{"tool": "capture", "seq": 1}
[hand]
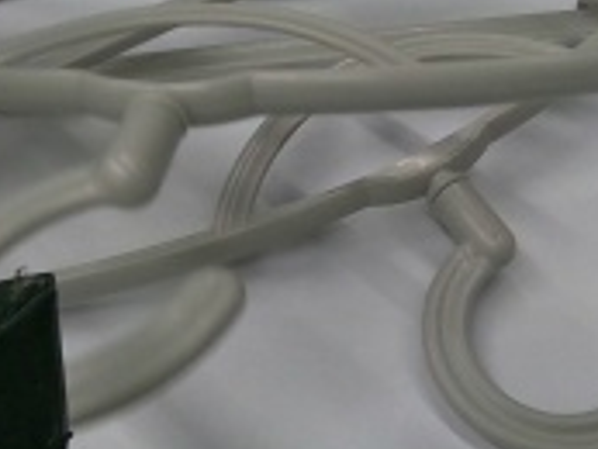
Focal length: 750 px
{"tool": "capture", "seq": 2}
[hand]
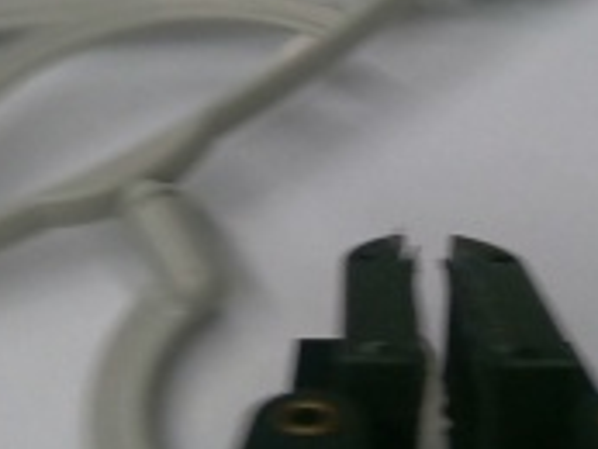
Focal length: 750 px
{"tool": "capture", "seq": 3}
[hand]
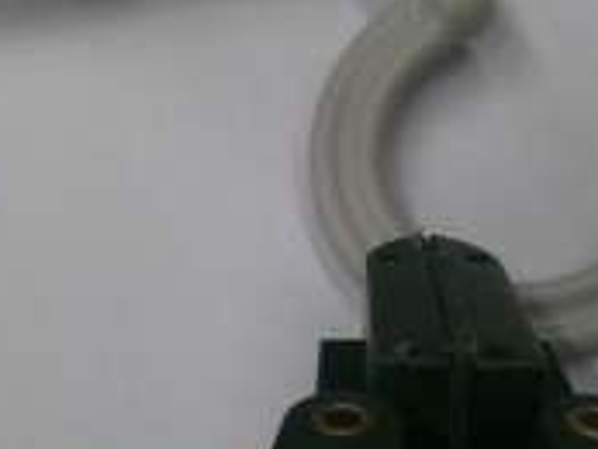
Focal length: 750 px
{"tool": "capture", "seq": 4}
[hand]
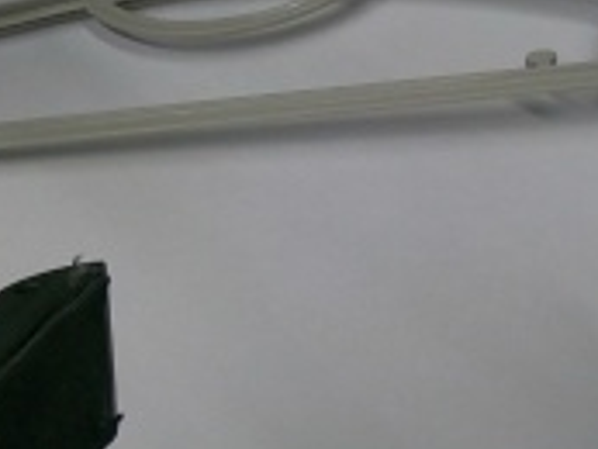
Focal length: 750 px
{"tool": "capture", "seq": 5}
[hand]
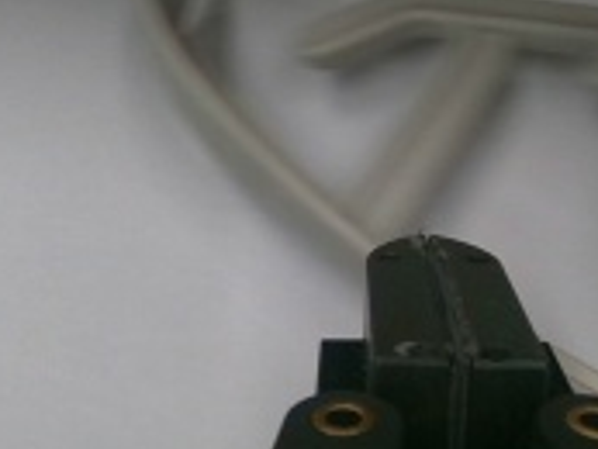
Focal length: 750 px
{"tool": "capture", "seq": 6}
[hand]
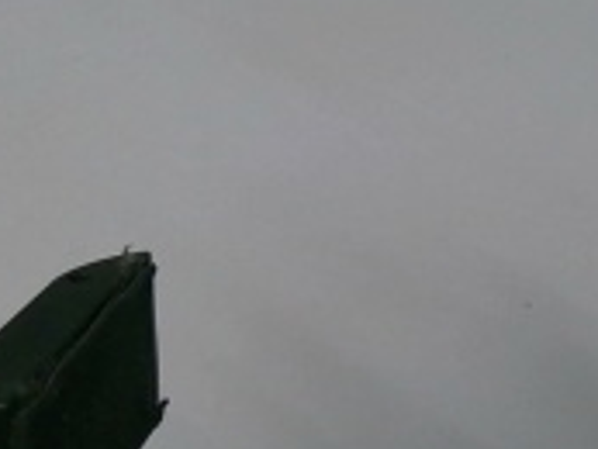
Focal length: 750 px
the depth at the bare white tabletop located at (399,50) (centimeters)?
26.4 cm

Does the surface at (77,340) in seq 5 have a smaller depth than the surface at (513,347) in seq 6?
Yep

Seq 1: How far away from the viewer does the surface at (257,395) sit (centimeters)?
18.8 cm

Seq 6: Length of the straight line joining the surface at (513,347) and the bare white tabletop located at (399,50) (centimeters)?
12.3 cm

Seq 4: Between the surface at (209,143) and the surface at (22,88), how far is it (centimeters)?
8.8 cm

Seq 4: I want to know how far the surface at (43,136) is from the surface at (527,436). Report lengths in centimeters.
18.7 cm

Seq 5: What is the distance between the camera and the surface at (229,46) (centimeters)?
18.1 cm

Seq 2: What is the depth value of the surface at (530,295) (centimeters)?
8.5 cm

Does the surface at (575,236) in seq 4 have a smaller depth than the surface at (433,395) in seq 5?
Nope

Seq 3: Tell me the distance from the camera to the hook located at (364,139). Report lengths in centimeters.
12.9 cm

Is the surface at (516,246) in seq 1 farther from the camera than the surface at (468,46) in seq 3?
Yep

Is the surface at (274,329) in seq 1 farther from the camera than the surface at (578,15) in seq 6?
Nope

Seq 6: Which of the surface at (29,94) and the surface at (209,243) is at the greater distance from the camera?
The surface at (29,94)

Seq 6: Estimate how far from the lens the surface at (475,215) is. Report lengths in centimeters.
21.3 cm

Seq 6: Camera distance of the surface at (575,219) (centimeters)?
20.7 cm

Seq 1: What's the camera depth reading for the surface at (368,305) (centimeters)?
20.2 cm

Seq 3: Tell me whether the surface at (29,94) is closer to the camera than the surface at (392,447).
Nope

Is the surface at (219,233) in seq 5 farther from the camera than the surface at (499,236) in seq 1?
Nope

